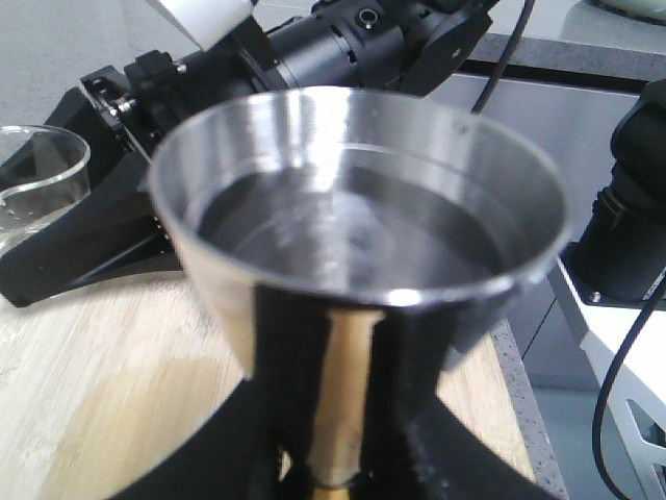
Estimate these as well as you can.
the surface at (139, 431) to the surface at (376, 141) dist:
14 cm
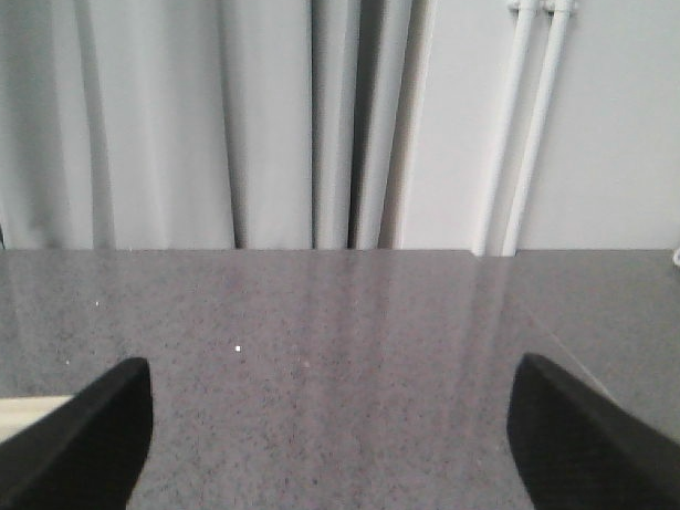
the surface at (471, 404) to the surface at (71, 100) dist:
58 cm
